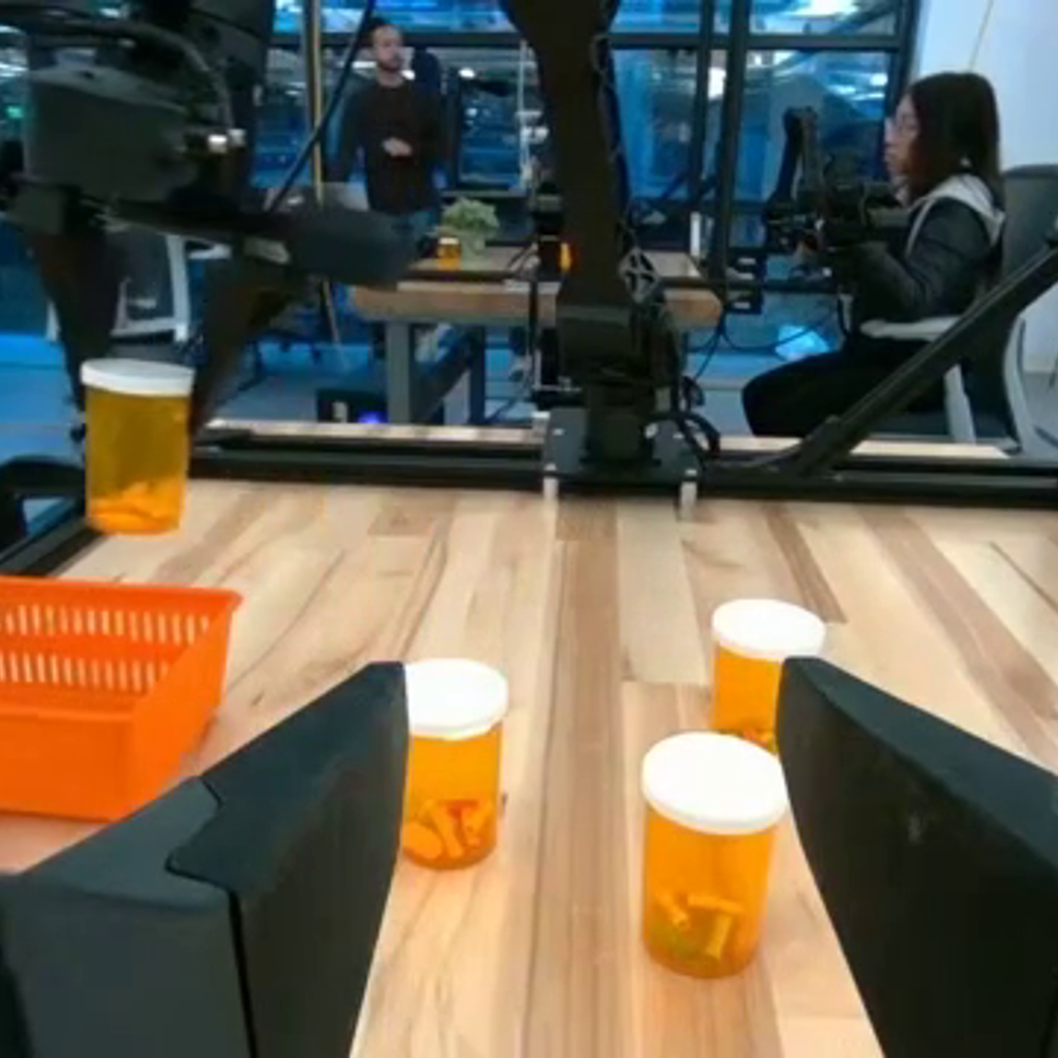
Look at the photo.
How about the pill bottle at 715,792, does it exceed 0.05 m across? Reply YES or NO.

NO

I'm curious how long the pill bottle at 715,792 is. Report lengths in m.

0.078 m

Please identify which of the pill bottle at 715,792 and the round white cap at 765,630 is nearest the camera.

The pill bottle

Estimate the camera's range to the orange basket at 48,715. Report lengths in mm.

352 mm

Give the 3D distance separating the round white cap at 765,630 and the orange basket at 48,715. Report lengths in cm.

27.9 cm

